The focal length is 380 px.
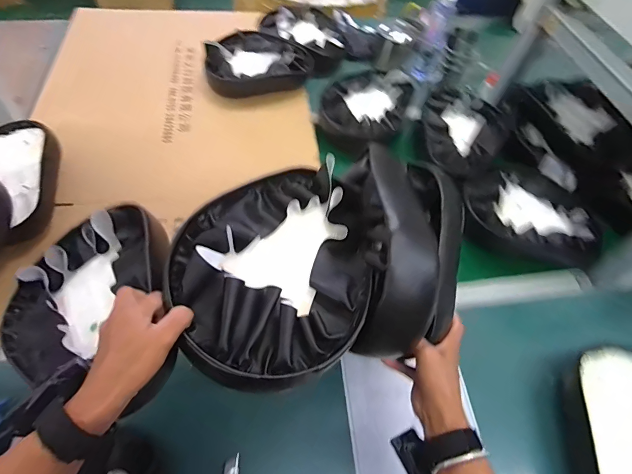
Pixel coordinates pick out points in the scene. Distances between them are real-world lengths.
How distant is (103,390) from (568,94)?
3.634 feet

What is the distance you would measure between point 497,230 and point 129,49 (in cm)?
107.6

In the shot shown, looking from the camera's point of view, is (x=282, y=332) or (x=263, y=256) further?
(x=263, y=256)

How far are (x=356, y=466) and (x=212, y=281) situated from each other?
1.298ft

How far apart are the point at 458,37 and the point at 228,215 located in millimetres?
926

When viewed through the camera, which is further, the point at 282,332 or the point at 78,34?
the point at 78,34

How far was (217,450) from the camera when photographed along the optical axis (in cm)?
61.3

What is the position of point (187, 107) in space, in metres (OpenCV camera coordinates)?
(-0.334, -0.338, 0.971)

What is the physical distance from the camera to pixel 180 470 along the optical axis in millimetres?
589

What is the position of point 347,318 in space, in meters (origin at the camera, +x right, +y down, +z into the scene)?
(0.033, 0.087, 0.417)

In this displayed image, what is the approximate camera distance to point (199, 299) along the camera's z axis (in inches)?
15.48

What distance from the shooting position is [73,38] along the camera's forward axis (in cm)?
104.0

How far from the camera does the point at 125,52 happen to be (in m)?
1.045

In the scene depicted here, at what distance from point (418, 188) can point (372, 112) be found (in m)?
0.489

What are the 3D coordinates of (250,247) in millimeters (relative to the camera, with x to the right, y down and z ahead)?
(-77, 12, 443)

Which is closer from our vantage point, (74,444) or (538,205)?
(74,444)

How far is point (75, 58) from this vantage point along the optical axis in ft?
3.323

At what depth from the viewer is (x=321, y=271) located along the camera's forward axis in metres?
0.447

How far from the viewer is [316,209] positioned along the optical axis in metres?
0.500

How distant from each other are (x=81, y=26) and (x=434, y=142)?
1.038 meters

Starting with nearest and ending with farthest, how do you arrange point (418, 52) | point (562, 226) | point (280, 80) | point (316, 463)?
1. point (316, 463)
2. point (562, 226)
3. point (280, 80)
4. point (418, 52)

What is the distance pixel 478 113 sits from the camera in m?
0.959

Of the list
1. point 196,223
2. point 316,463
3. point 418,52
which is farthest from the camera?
point 418,52
